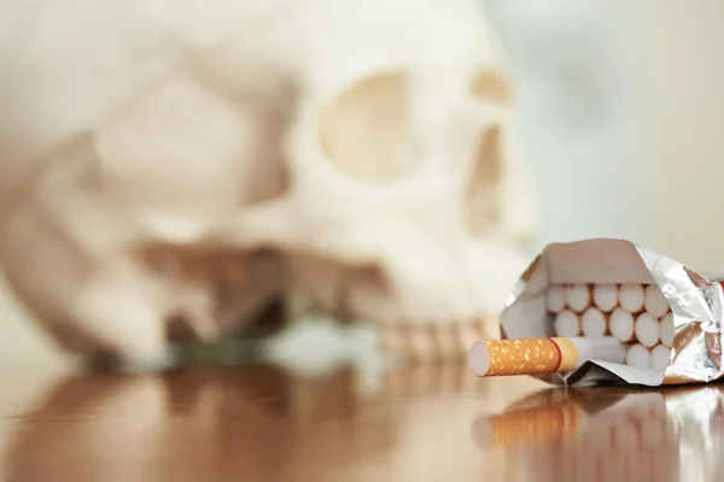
> Which has the lower depth value, the orange cigarette filter or the skull nasal cavity at pixel 485,184?
orange cigarette filter
> Which has the lower depth value, the spot at pixel 167,4 or the spot at pixel 669,380?
spot at pixel 669,380
> Which has the lower depth value, the spot at pixel 371,289 or the spot at pixel 612,15?
spot at pixel 371,289
> Say the depth of the skull eye socket at pixel 371,130. (Unit: cm) Leave out the unit.
47.9
> Please determine how far apart the orange cigarette filter at pixel 523,357 and the skull nasal cavity at pixel 485,184 are. (Unit: cm) Leave out the unit.
18.1
> Roughly how far is the spot at pixel 371,289 from the skull eye socket at pixel 371,130 in the actual scene (cm)? Leave out the unit.
4.8
> For the log: distance between the spot at pixel 167,4 and the spot at pixel 612,15 (cm)? Leave out the unit.
22.4
